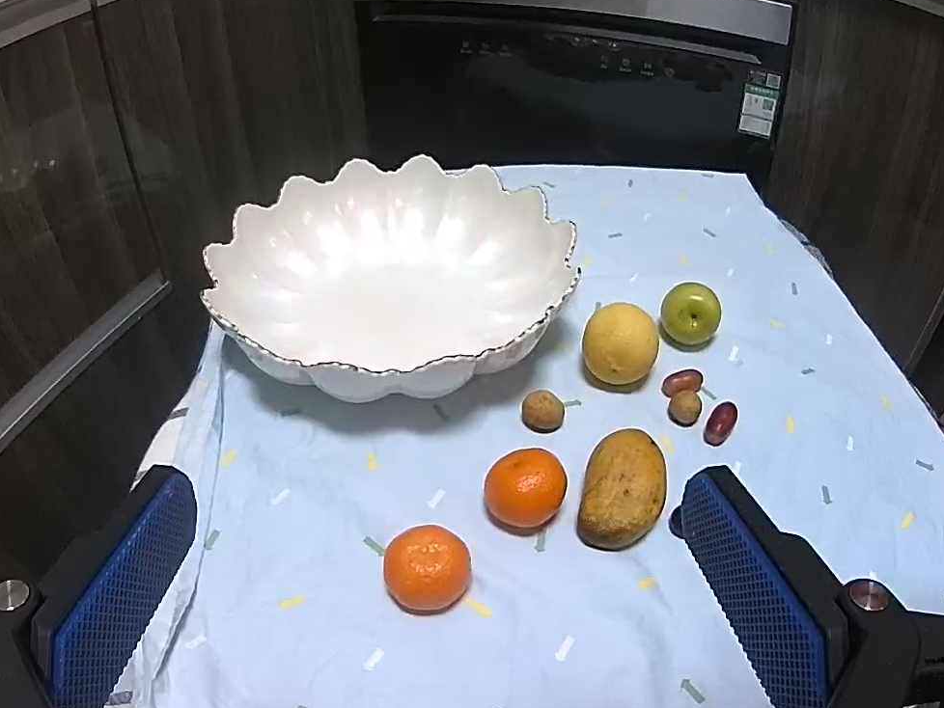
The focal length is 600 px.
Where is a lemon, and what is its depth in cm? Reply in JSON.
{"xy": [620, 344], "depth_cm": 38.0}
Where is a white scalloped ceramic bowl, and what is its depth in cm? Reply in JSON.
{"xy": [374, 284], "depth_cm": 50.4}
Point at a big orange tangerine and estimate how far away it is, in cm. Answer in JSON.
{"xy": [427, 566], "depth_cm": 27.0}
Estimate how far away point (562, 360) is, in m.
0.43
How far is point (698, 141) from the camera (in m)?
0.68
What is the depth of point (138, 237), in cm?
59.3
